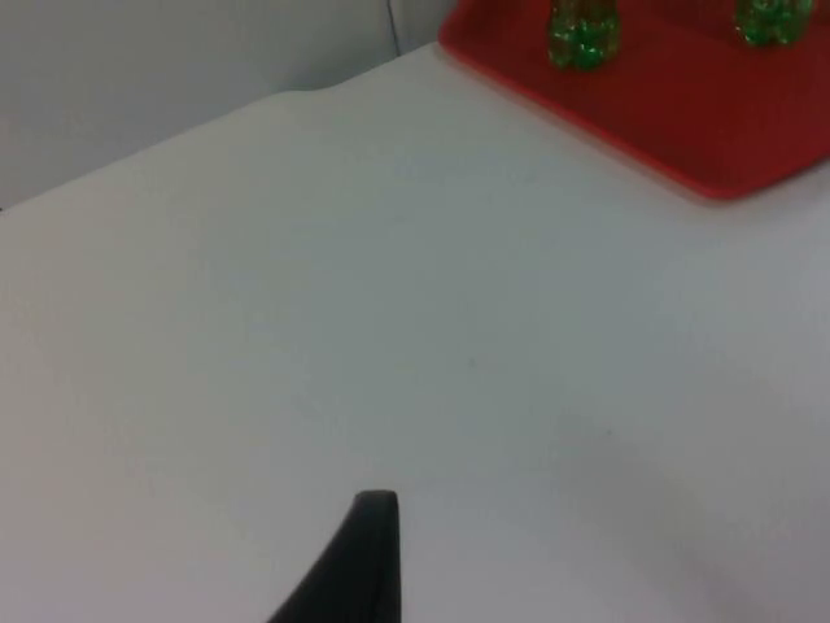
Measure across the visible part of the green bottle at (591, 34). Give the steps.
Actual size ≈ 5.9 cm
Edges: (547, 34), (617, 34)
Size in pixels = 617 - 547 = 70 px
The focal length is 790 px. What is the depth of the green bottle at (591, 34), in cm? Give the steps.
Depth = focal length * actual size / size in pixels = 790 * 5.9 / 70 = 66.6 cm
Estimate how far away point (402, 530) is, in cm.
43.8
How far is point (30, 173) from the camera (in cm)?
68.9
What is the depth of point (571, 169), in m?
0.612
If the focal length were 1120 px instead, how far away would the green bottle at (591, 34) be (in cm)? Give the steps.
Depth = focal length * actual size / size in pixels = 1120 * 5.9 / 70 = 94.4 cm
